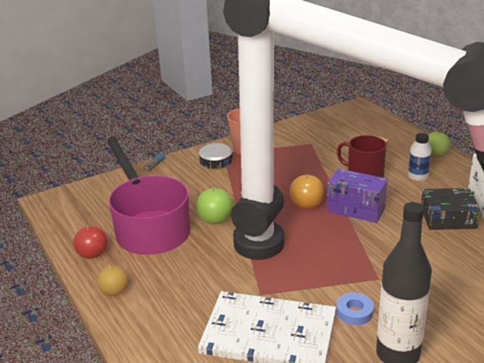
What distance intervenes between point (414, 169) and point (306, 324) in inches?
23.17

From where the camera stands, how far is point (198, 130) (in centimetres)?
347.8

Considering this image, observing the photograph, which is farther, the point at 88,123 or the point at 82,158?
the point at 88,123

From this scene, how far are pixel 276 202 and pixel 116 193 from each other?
0.36 meters

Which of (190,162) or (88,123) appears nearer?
(190,162)

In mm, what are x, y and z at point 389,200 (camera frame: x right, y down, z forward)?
(341, 43, 1613)

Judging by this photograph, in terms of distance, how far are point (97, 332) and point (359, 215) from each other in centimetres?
62.4

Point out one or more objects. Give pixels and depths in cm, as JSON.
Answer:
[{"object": "box", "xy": [357, 195], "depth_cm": 152.0}, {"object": "bottle", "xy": [420, 158], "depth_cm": 164.8}]

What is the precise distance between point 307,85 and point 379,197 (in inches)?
96.83

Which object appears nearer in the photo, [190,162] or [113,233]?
[113,233]

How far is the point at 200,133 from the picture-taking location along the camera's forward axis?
3.45 meters

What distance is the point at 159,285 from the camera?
4.538ft

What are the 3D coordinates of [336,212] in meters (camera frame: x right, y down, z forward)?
(0.212, 0.071, 1.569)

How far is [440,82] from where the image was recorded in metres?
1.09

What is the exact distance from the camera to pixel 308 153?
71.43 inches

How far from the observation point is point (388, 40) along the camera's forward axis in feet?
3.62

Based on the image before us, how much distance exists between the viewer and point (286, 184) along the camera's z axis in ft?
5.54

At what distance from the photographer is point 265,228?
1391mm
